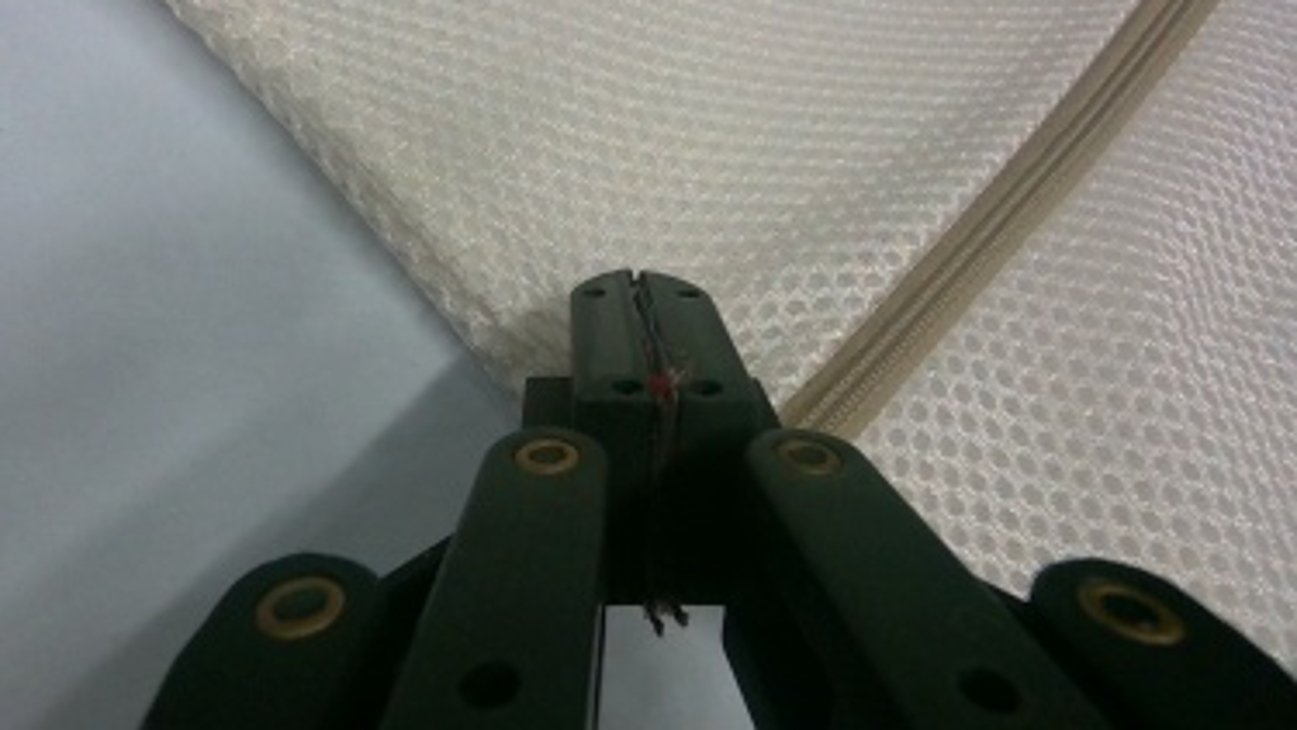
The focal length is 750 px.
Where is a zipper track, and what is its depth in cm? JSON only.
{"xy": [852, 389], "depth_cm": 10.3}
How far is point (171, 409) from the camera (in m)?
0.098
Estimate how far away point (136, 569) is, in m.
0.091
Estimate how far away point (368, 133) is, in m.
0.113
